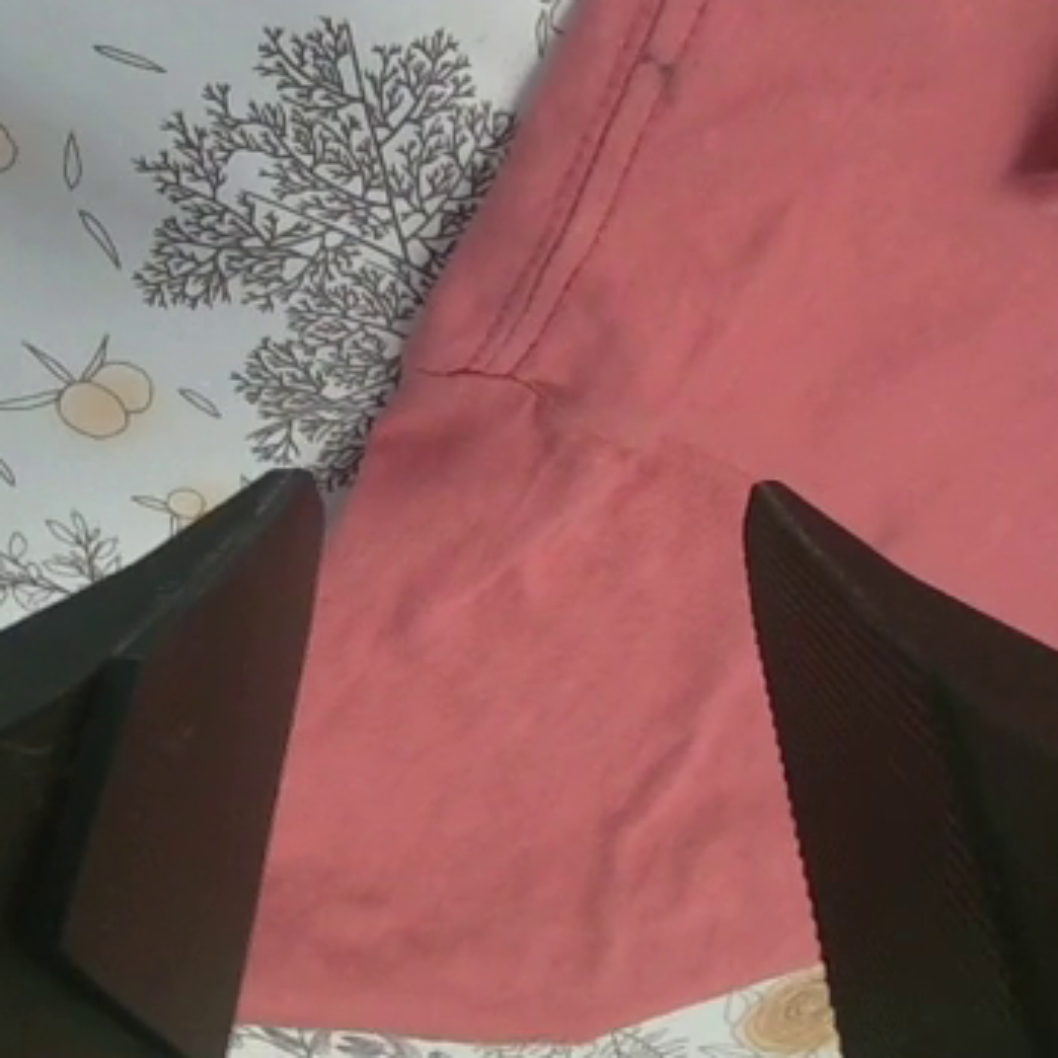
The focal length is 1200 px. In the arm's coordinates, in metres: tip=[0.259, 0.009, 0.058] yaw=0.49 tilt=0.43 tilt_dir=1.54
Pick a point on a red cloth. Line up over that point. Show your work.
Red cloth: pixel (1044, 226)
Where the gripper would land: (463, 342)
Offset right in the image ≈ 0.099 m
Offset up in the image ≈ 0.011 m
Image right, in the arm's axes = (cos(yaw), sin(yaw)) = (cos(0.49), sin(0.49)) = (0.882, 0.471)
Image up, in the arm's axes = (-sin(yaw), cos(yaw)) = (-0.471, 0.882)
Move = offset right · image right + offset up · image up = 0.099 · (0.882, 0.471) + 0.011 · (-0.471, 0.882) = (0.082, 0.056) m
Target = tip + move = (0.259, 0.009) + (0.082, 0.056) = (0.341, 0.065) m
Length of the move = √(0.082² + 0.056²) = 0.099 m
Lined up to begin with (within 0.02 m)? 0.099 ≥ 0.02, so no
